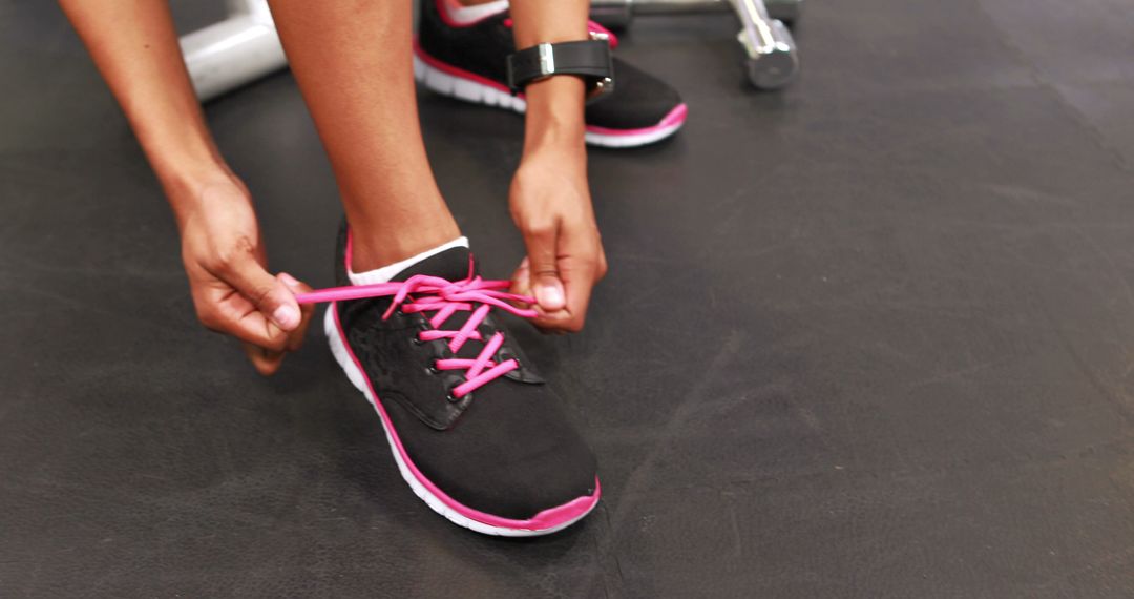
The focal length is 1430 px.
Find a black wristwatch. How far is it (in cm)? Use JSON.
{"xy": [565, 63], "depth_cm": 96.5}
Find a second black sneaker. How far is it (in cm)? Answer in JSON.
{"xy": [461, 397], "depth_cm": 88.6}
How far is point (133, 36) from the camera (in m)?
0.912
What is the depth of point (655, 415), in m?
0.954
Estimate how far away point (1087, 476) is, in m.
0.918
